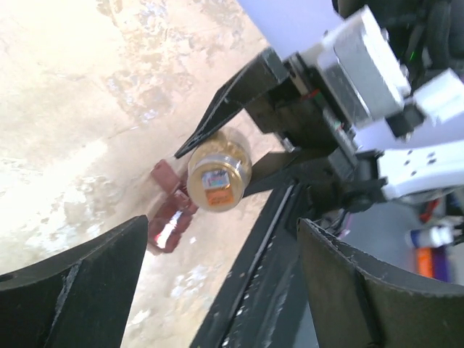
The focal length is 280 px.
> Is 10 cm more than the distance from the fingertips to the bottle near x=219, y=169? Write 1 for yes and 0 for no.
1
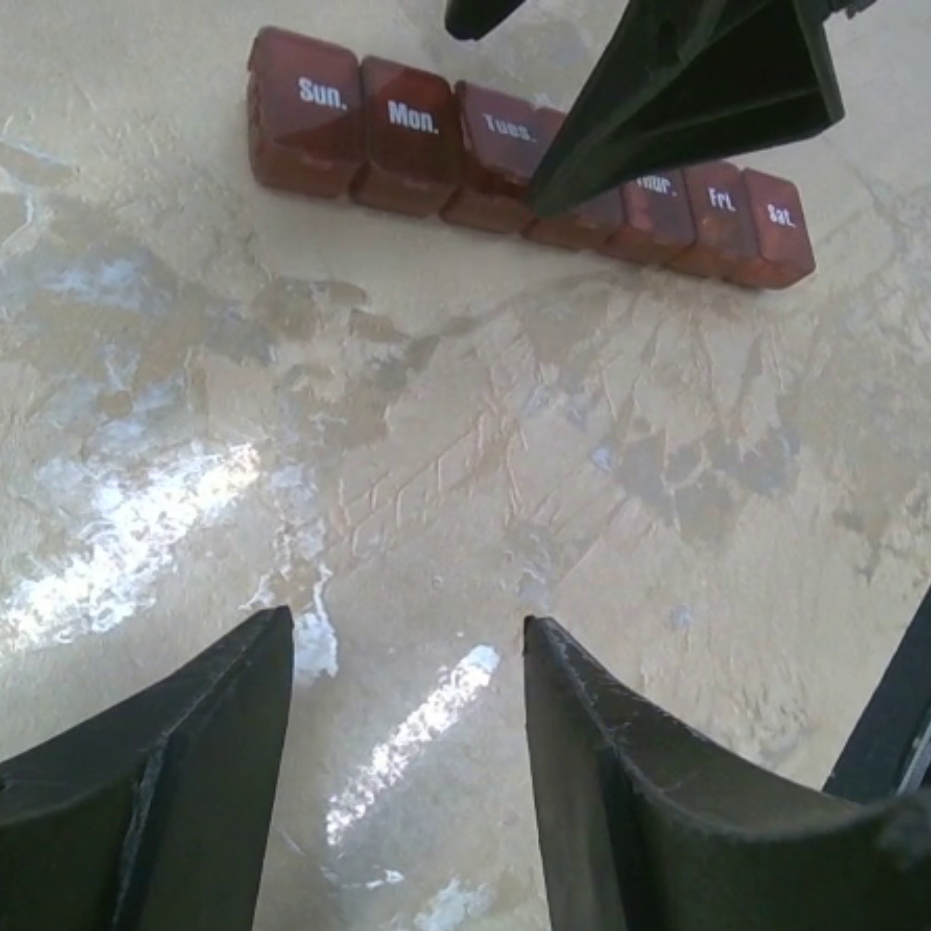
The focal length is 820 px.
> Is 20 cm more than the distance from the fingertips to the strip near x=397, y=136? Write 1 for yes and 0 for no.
1
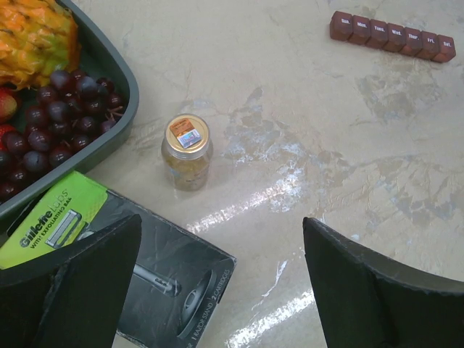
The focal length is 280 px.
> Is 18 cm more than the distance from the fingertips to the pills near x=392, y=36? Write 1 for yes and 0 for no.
0
